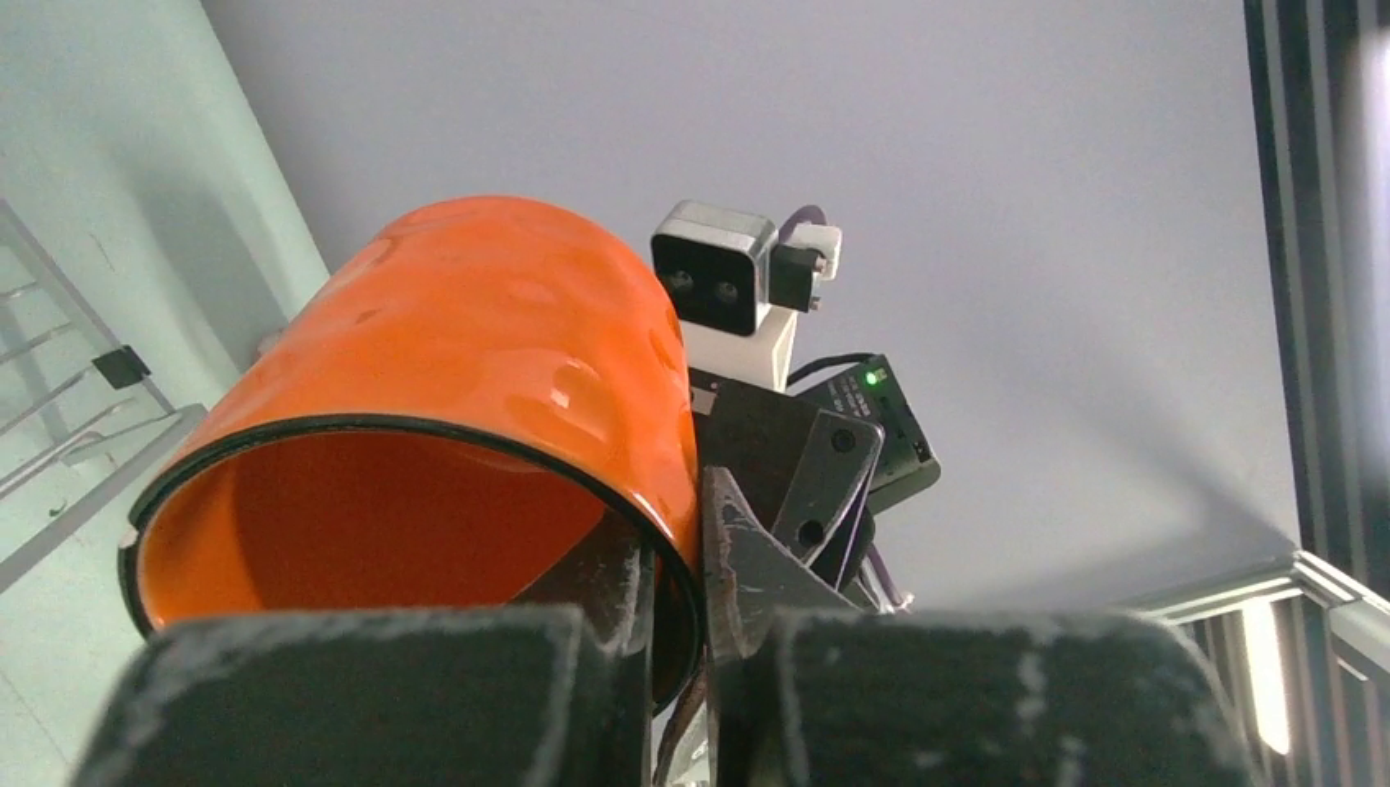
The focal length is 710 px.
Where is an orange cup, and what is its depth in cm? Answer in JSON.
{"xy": [456, 417], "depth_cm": 9.1}
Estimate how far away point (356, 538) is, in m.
0.146
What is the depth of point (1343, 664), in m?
0.785
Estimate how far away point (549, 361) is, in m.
0.106
